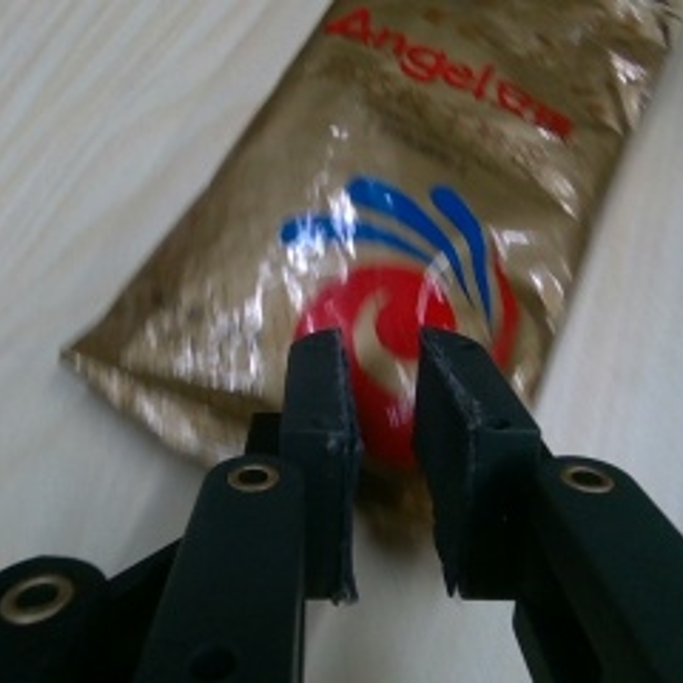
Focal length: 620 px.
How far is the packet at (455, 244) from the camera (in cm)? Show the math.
True size ≈ 8.3 cm
Edge pixels: (268, 101), (557, 323)
Size in pixels = sqrt((557 - 268)^2 + (323 - 101)^2) = 364 px
Depth = focal length * true size / size in pixels = 620 * 8.3 / 364 = 14.1 cm
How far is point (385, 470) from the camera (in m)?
0.098
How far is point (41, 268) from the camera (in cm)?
14.5
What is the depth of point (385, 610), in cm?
12.0
